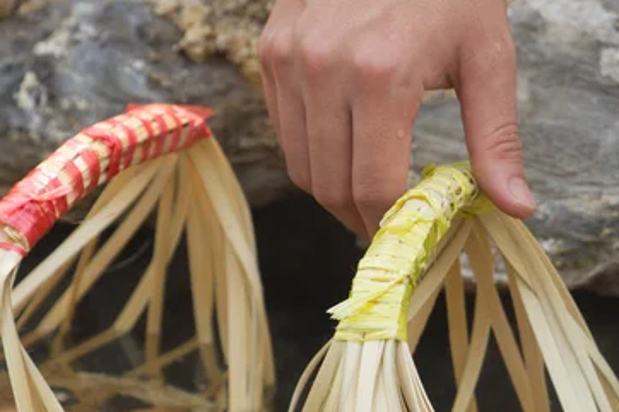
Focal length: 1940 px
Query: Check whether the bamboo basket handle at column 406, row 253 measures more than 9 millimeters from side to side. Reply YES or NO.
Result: YES
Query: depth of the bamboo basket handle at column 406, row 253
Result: 741 millimeters
